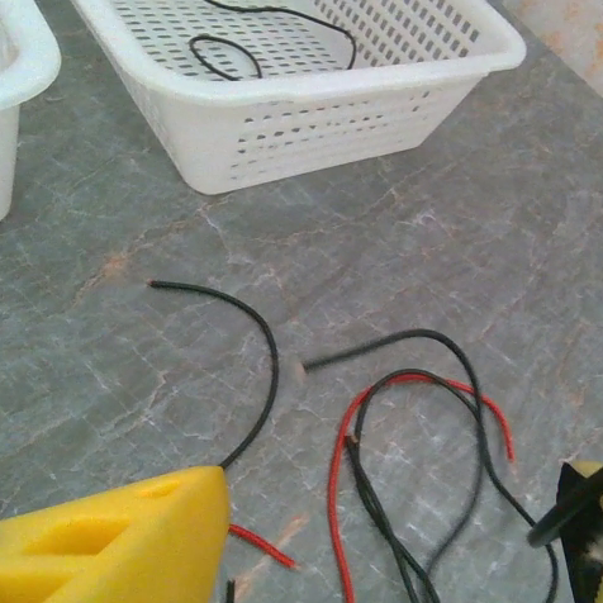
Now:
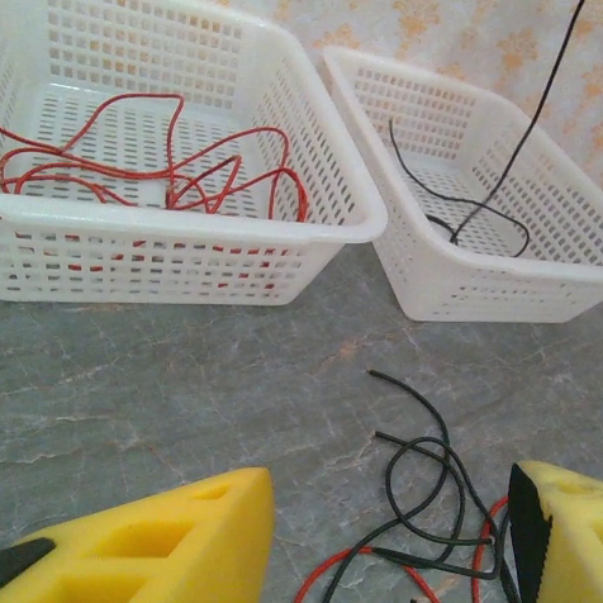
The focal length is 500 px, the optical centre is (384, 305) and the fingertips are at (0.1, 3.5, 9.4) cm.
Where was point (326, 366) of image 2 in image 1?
[83, 296]
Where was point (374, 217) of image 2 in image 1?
[28, 54]
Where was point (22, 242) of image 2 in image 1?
out of view
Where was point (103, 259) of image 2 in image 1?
out of view
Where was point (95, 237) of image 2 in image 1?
out of view
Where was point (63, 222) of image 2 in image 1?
out of view
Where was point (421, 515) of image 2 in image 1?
[247, 454]
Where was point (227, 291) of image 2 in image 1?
out of view
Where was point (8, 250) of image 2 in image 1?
out of view
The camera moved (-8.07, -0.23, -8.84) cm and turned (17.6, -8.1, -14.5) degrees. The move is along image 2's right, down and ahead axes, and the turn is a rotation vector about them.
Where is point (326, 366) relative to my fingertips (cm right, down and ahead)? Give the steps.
In image 1: (83, 296)
Lens distortion: small
Corrected for the turn = (83, 296) rotated by (-17.6, 8.1, 14.5) degrees = (160, 383)
Parallax in x = 160 - 326 = -166 px
Pixels from centre = 160 - 384 = -224 px
Depth = (focal length * move right - pixels from centre * move ahead) / parallax = (500 * (-8.07) - (-224) * (-8.84)) / (-166) = (-4035 - 1980.16) / (-166) = -6015.16 / (-166) = 36.2 cm
Right of the camera = (x - centre x) * depth / focal length = (326 - 384) * 36.2 / 500 = -4.2 cm
Down from the camera = (y - centre y) * depth / focal length = (366 - 305) * 36.2 / 500 = 4.4 cm
Offset = (right, down, depth) - fingertips = (-4.2, 4.4, 36.2) - (0.1, 3.5, 9.4) = (-4.3, 0.9, 26.8) cm
Between the fingers? no
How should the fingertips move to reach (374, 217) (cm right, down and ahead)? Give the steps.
In image 1: (28, 54)
Lens distortion: small
Corrected for the turn = (28, 54) rotated by (-17.6, 8.1, 14.5) degrees = (198, 178)
Parallax in x = 198 - 374 = -176 px
Pixels from centre = 198 - 384 = -186 px
Depth = (focal length * move right - pixels from centre * move ahead) / parallax = (500 * (-8.07) - (-186) * (-8.84)) / (-176) = (-4035 - 1644.24) / (-176) = -5679.24 / (-176) = 32.3 cm
Right of the camera = (x - centre x) * depth / focal length = (374 - 384) * 32.3 / 500 = -0.6 cm
Down from the camera = (y - centre y) * depth / focal length = (217 - 305) * 32.3 / 500 = -5.7 cm
Offset = (right, down, depth) - fingertips = (-0.6, -5.7, 32.3) - (0.1, 3.5, 9.4) = (-0.7, -9.2, 22.9) cm
Between the fingers? no
